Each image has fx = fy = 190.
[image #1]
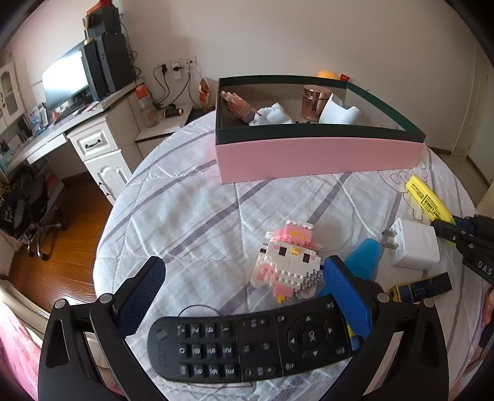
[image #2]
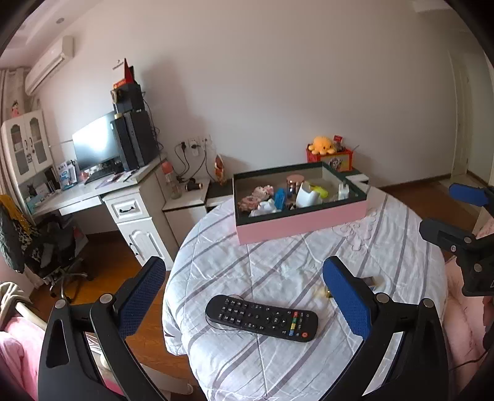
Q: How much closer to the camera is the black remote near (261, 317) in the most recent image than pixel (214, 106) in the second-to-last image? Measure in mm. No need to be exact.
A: 928 millimeters.
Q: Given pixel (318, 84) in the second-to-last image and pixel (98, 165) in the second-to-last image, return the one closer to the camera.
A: Pixel (318, 84) in the second-to-last image.
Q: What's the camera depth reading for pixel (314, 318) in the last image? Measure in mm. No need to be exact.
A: 193 millimeters.
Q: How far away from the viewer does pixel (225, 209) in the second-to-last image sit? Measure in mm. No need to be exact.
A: 165 millimeters.
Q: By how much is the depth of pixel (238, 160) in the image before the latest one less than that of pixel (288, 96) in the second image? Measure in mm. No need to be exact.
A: 1049 millimeters.
